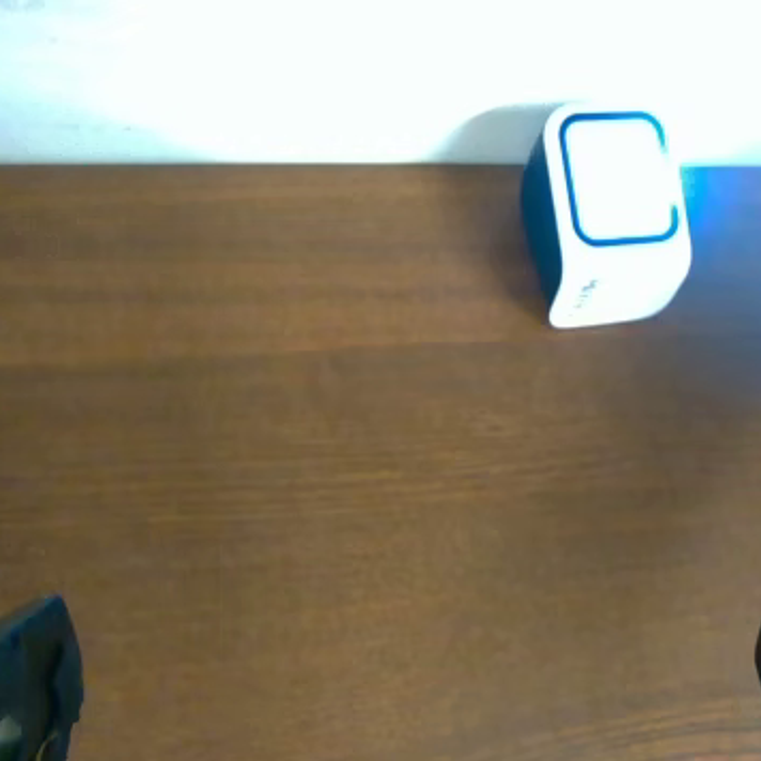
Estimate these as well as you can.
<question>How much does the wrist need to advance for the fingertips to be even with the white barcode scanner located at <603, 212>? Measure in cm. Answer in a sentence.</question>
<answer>The axial distance from the jaws to the white barcode scanner located at <603, 212> is 37.5 centimetres.</answer>
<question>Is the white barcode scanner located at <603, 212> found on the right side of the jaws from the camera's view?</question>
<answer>Yes.</answer>
